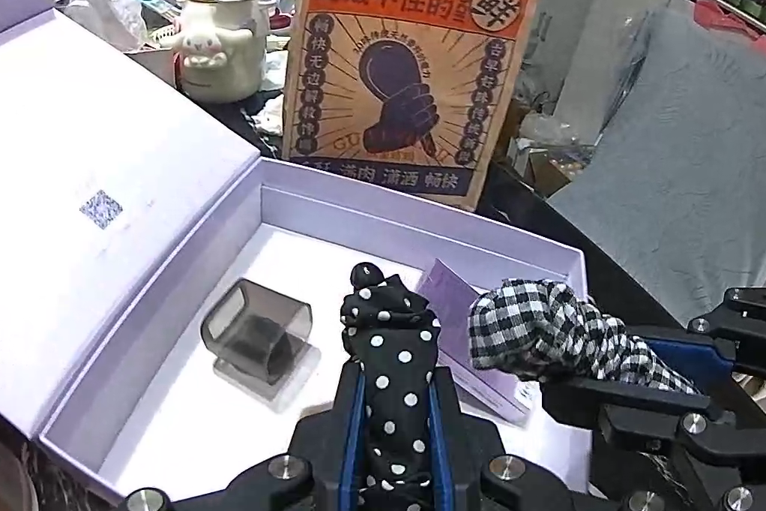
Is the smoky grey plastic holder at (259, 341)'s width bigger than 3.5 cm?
yes
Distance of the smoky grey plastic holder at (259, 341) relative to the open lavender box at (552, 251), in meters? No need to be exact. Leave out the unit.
0.18
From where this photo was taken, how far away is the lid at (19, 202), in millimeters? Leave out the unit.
173
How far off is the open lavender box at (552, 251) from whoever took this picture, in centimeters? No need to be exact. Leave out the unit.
28
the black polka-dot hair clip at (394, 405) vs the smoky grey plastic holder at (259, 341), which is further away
smoky grey plastic holder
